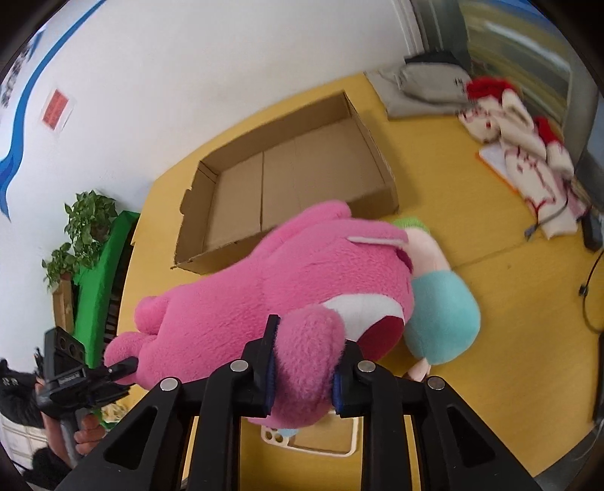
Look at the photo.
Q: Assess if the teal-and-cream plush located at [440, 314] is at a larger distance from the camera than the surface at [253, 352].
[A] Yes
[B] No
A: [A]
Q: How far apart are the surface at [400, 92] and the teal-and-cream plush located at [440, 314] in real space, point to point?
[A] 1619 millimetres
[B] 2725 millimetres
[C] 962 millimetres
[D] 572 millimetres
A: [D]
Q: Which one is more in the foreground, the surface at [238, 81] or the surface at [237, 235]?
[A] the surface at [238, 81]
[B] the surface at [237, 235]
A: [B]
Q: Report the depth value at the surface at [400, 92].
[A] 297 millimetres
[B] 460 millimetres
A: [B]
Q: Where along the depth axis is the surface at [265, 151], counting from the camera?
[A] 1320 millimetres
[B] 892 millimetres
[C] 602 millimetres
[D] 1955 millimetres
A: [C]
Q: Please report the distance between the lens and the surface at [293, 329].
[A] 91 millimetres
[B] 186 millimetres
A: [A]
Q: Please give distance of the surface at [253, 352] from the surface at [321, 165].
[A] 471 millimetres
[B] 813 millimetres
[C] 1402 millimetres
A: [A]
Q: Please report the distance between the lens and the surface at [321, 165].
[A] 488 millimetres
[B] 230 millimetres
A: [A]
